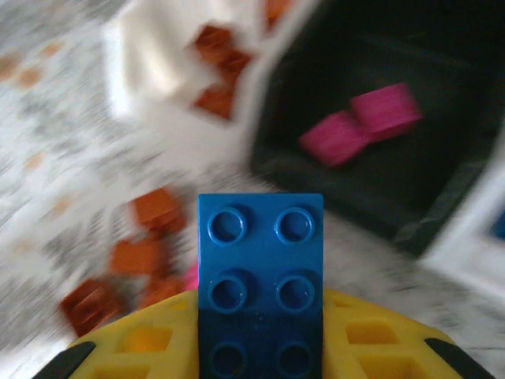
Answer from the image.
Q: Seen from in front of a backlit sign showing this photo, does the blue lego at (260, 241) appear to the left or right of the pink brick at (388, 110)? Return JSON.
A: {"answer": "left"}
Q: Would a gripper moving from the pink brick at (388, 110) to the blue lego at (260, 241) need to go leftward in the frame? Return JSON.
A: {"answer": "yes"}
Q: If a point cloud filter discards everything beyond a cutoff distance, which of the pink brick at (388, 110) or the blue lego at (260, 241) could survive while the other is cut? Return JSON.
A: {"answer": "the blue lego"}
